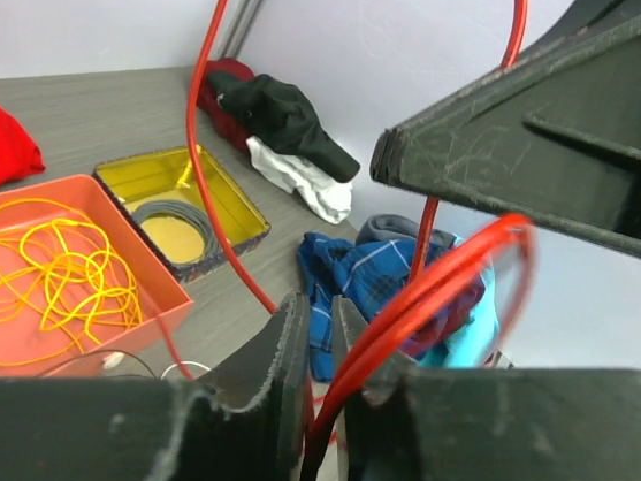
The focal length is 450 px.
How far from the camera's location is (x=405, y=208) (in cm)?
80.5

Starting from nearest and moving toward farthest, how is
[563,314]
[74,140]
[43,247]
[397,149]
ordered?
[397,149] → [43,247] → [74,140] → [563,314]

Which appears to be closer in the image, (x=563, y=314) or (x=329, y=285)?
(x=329, y=285)

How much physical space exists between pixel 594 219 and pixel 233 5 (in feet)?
2.75

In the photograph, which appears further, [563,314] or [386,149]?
[563,314]

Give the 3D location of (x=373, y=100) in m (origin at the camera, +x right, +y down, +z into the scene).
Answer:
(0.091, -0.240, 0.778)

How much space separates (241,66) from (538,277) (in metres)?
0.66

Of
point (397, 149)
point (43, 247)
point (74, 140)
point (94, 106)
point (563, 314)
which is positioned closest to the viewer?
point (397, 149)

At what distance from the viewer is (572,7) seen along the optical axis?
0.14 metres

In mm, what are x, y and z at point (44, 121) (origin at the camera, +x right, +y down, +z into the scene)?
(-367, -158, 605)

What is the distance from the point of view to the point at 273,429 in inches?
2.43

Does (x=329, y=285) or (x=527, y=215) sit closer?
(x=527, y=215)

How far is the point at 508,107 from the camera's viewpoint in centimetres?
10.9

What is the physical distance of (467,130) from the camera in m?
0.11

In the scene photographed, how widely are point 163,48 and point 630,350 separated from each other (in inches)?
36.06

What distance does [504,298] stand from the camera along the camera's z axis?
0.76 metres

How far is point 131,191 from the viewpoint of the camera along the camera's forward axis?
60.3 centimetres

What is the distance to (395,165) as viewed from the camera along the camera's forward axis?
10.5 centimetres

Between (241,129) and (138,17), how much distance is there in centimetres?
22.2

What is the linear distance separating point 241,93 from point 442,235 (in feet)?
1.23

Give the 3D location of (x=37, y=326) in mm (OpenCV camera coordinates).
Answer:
(-276, 84, 440)

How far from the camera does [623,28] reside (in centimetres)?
10.6

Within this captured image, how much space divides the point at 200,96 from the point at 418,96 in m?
0.37
